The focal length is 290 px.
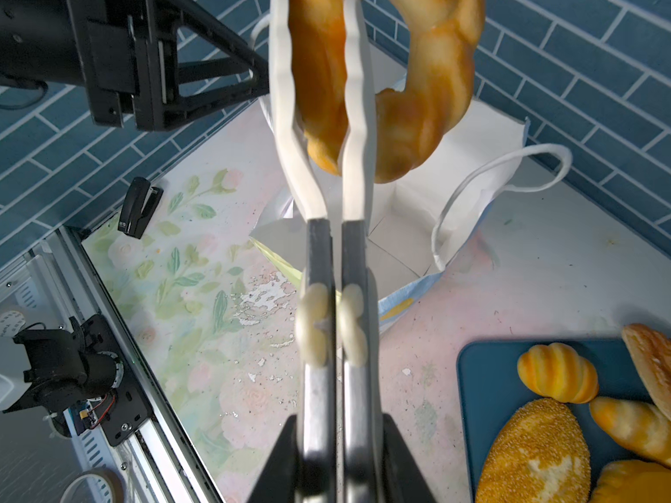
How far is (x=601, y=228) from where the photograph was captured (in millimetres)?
471

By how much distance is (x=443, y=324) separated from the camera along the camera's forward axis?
450 mm

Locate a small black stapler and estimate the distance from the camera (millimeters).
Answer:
(140,207), 553 millimeters

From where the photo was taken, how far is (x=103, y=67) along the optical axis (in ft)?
0.52

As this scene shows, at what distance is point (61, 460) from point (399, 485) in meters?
0.64

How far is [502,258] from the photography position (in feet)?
1.56

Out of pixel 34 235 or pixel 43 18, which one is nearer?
pixel 43 18

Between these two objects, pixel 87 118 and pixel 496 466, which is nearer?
pixel 496 466

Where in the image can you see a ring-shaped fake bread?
[420, 103]

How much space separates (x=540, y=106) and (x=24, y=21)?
58.9cm

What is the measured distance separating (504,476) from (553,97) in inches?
19.64

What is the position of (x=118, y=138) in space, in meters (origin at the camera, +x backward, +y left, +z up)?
(-0.561, 0.409, 0.199)

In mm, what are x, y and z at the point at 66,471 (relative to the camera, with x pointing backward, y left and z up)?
(-438, 413, -315)

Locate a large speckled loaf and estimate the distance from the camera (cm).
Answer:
(531,455), 33.7 cm

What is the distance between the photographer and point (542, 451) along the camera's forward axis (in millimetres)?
335

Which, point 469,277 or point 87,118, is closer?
point 469,277

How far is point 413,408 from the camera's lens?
0.42 m

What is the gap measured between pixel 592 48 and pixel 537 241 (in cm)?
24.6

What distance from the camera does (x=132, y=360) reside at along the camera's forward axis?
0.48 meters

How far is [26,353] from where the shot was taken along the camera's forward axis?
0.34 meters
